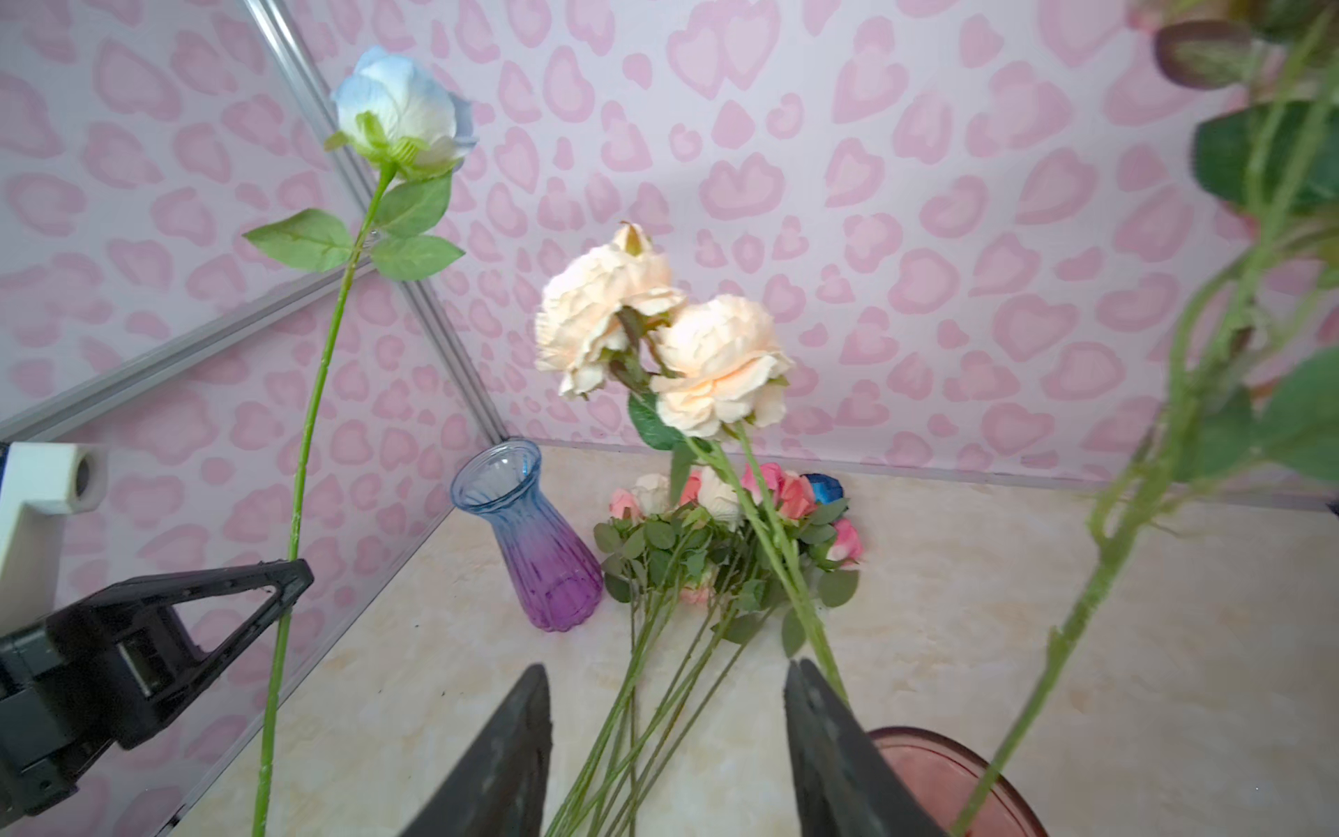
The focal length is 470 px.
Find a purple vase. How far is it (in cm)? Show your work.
Position in the image: (546, 536)
Opposite edges: (483, 451), (574, 626)
Apparent span = √((574 − 483)² + (626 − 451)²) = 197 px
Physical span ≈ 22.6 cm
Distance from the camera = focal length × physical span ÷ apparent span = 470 × 22.6 ÷ 197 = 53.9 cm
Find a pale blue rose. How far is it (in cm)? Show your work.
Position in the image: (425, 117)
Opposite edges: (373, 162), (434, 78)
Apparent span = √((434 − 373)² + (162 − 78)²) = 104 px
Physical span ≈ 6.4 cm
Distance from the camera = focal length × physical span ÷ apparent span = 470 × 6.4 ÷ 104 = 28.9 cm
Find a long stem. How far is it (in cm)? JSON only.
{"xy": [388, 172], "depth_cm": 30.0}
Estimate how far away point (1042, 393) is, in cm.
54.5
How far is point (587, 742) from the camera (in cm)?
48.3
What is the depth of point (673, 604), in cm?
54.1
